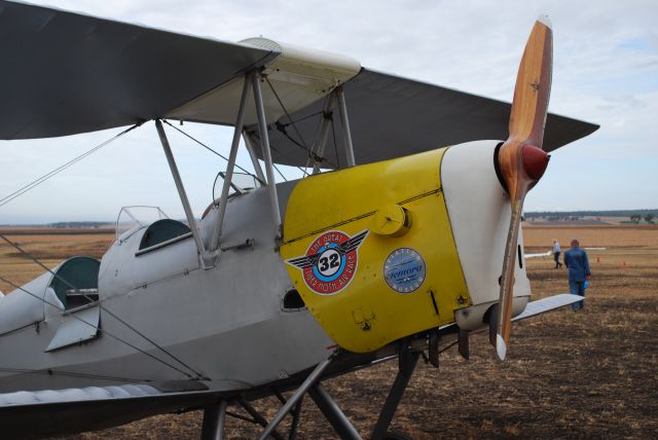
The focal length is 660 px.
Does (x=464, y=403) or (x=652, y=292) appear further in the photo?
(x=652, y=292)

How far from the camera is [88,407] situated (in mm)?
3748

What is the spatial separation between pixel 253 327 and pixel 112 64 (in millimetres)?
1918

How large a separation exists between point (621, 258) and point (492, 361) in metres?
27.6

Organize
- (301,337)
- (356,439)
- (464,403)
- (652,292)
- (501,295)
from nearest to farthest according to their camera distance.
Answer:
(501,295) → (301,337) → (356,439) → (464,403) → (652,292)

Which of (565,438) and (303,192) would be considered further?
(565,438)

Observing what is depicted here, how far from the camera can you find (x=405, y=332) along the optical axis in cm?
391

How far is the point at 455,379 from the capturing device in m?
8.71

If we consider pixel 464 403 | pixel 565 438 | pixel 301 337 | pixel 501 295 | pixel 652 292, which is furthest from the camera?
pixel 652 292

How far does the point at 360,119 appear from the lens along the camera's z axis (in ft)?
20.3

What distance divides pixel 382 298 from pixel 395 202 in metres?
0.58

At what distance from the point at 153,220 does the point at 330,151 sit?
208 centimetres

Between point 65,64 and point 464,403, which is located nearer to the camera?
point 65,64

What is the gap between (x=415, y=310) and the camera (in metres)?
3.85

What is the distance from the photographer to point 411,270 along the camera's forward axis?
3.82 metres

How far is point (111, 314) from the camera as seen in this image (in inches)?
202

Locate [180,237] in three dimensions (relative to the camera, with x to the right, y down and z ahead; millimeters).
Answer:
(-1125, 136, 4980)

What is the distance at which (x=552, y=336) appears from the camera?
38.3ft

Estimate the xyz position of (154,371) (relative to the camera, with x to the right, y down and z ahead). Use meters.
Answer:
(-1.31, 1.14, 4.95)

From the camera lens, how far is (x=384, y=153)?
6.96 metres

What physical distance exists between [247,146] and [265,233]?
5.10 ft

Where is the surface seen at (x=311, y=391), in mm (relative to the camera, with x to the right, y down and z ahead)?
(-138, 1316, 5059)

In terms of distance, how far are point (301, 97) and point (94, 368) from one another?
273 cm
